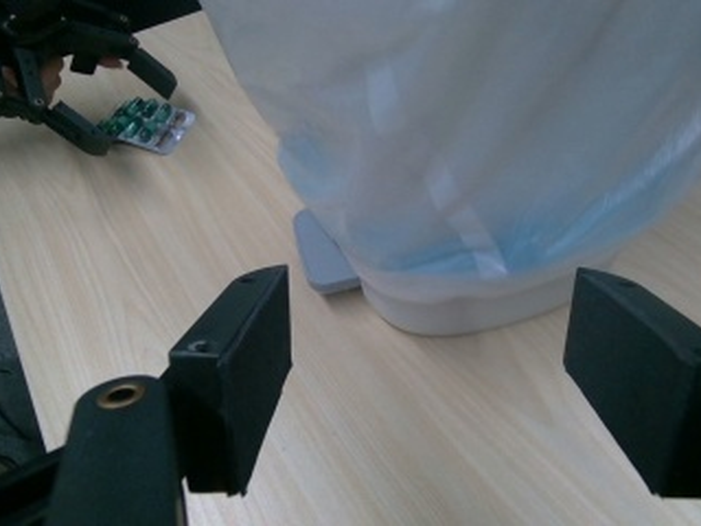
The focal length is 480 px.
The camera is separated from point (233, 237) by 36.3 centimetres.
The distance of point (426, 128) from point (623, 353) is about 10.0 centimetres.
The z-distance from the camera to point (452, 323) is 28.1 centimetres.
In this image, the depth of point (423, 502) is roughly 24.3 centimetres.
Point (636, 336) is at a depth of 7.6 centimetres.
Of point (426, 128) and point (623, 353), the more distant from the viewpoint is point (426, 128).
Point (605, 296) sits 8.6 centimetres from the camera.
